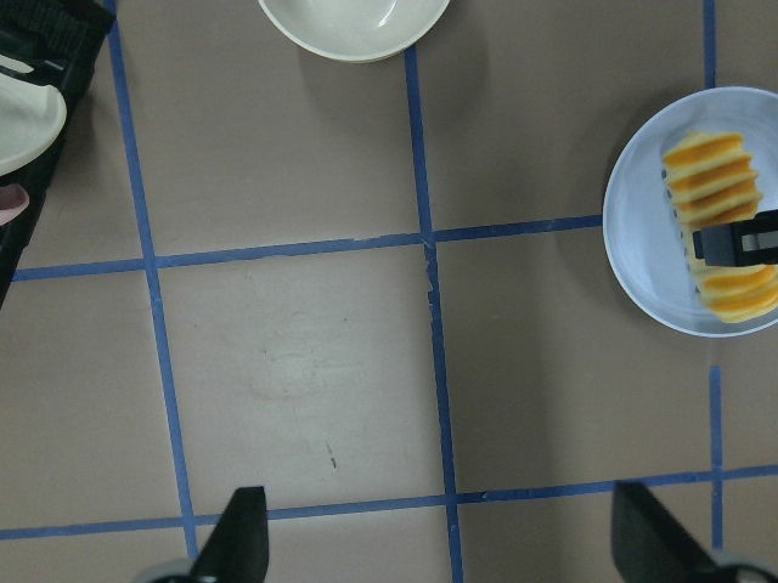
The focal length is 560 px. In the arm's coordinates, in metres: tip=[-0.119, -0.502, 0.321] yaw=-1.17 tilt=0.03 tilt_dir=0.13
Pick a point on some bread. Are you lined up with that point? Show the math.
Bread: pixel (709, 173)
Where the gripper would land: (407, 325)
Gap right in the picture: about 0.232 m
Gap up in the picture: about 0.121 m
Picture right, in the arm's axes = (cos(yaw), sin(yaw)) = (cos(-1.17), sin(-1.17)) = (0.390, -0.921)
Picture up, in the arm's axes = (-sin(yaw), cos(yaw)) = (0.921, 0.390)
Move = gap right * picture right + gap up * picture up = 0.232 * (0.390, -0.921) + 0.121 * (0.921, 0.390) = (0.202, -0.166) m
New position = tip + move = (-0.119, -0.502) + (0.202, -0.166) = (0.083, -0.668) m
Distance to move = sqrt(0.202^2 + (-0.166)^2) = 0.261 m
Lined up (within 0.02 m)? 0.261 >= 0.02, so no
